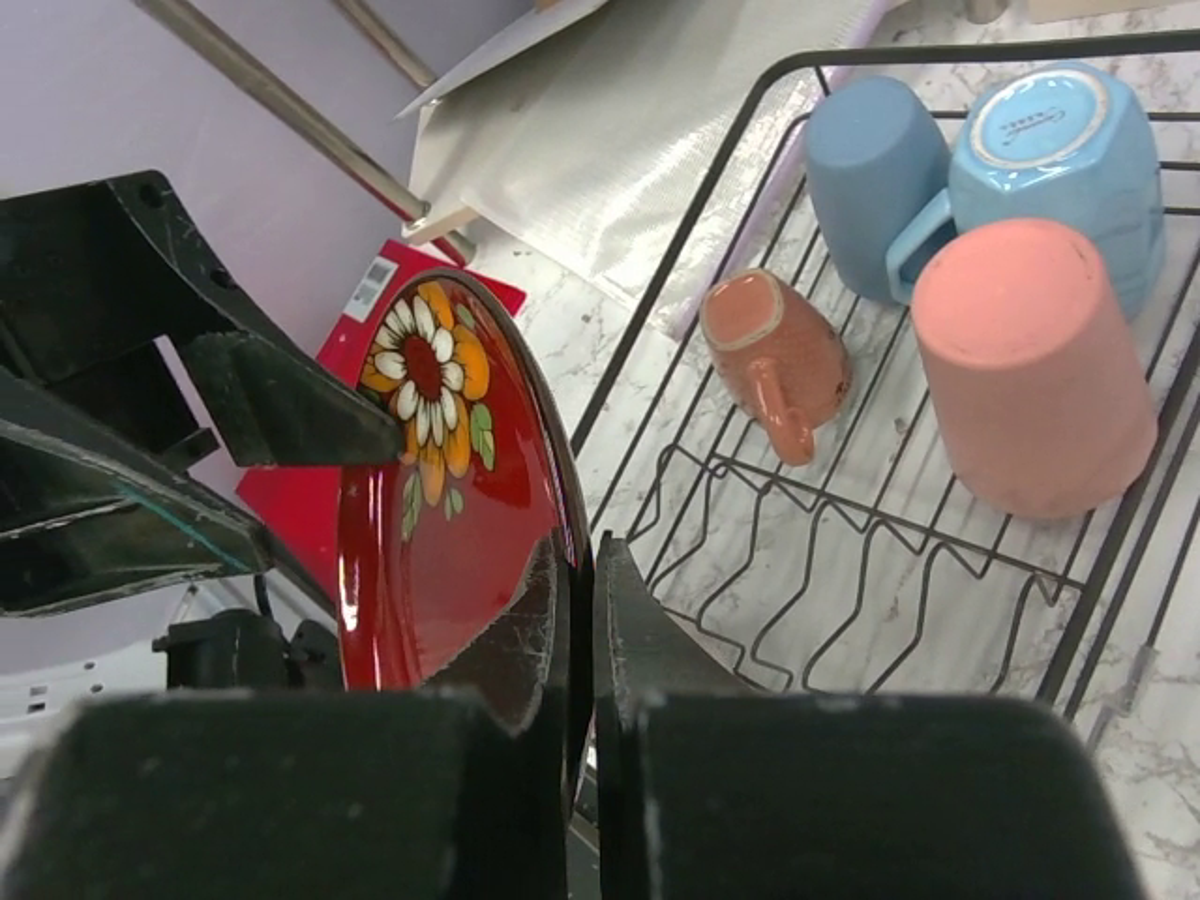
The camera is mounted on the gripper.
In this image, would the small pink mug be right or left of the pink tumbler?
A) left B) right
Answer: A) left
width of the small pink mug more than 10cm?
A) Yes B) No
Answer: B) No
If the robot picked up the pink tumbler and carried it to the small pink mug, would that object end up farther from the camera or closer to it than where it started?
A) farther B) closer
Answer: A) farther
